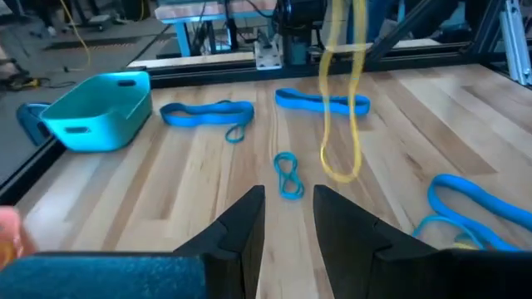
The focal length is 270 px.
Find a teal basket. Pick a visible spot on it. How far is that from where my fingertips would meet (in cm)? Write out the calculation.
Where the fingertips would meet: at (292, 198), depth ≈ 11.0 cm
Teal basket: at (95, 119), depth ≈ 32.9 cm
Ahead = object depth - fingertip depth = 32.9 - 11.0 = 21.9 cm
Right of the fingertips ≈ -22.3 cm
Down from the fingertips ≈ -5.9 cm
Distance = √(ahead² + right² + down²) = √(21.9² + (-22.3)² + (-5.9)²) = 31.8 cm
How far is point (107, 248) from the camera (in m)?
0.247
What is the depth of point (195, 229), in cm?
25.9
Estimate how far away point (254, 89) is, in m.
0.501
